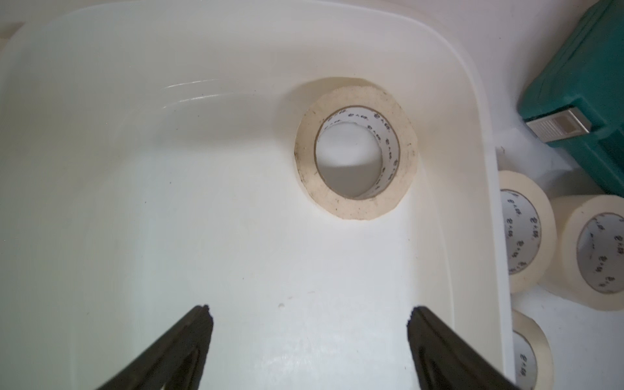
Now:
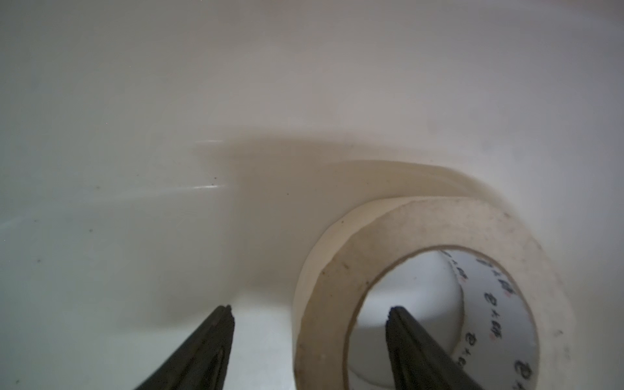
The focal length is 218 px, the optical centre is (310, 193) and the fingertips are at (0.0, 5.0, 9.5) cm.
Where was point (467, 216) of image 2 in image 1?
[366, 93]
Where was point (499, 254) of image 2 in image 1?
[381, 110]
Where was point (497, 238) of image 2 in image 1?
[380, 102]
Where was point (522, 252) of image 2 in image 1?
[391, 109]
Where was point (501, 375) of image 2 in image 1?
[389, 170]
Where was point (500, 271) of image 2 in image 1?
[383, 118]
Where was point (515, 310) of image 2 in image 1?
[392, 138]
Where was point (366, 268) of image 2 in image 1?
[322, 113]
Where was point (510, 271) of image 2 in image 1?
[386, 117]
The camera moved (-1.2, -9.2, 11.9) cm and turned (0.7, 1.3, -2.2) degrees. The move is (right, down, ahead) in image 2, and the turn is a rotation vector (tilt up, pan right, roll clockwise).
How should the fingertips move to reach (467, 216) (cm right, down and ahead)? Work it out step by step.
In image 1: (366, 93)
Lens distortion: small, but non-square pixels can throw off triangulation
Depth ≈ 8.8 cm
Right of the camera = (x - centre x) * depth / focal length = (467 - 310) * 8.8 / 218 = 6.3 cm
Down from the camera = (y - centre y) * depth / focal length = (216 - 193) * 8.8 / 218 = 0.9 cm
Offset = (right, down, depth) - fingertips = (6.3, 0.9, 8.8) - (0.0, 5.0, 9.5) = (6.3, -4.1, -0.7) cm
Would closing now pinch that exact spot? no
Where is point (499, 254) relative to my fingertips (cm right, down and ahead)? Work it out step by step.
In image 1: (381, 110)
Lens distortion: small, but non-square pixels can throw off triangulation
Depth ≈ 8.9 cm
Right of the camera ≈ 7.7 cm
Down from the camera ≈ 2.3 cm
Offset = (right, down, depth) - fingertips = (7.7, 2.3, 8.9) - (0.0, 5.0, 9.5) = (7.7, -2.7, -0.6) cm
Would closing now pinch that exact spot? no
